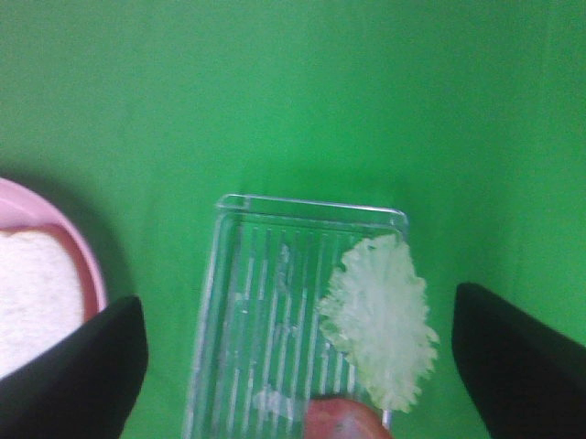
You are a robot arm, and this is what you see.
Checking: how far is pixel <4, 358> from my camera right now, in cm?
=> 30.6
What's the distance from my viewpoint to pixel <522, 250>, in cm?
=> 37.6
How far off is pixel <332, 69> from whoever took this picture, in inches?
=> 14.6
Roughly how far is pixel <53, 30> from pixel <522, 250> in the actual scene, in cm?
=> 40.7
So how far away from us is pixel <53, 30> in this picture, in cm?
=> 35.2
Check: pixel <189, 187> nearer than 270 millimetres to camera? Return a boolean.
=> False
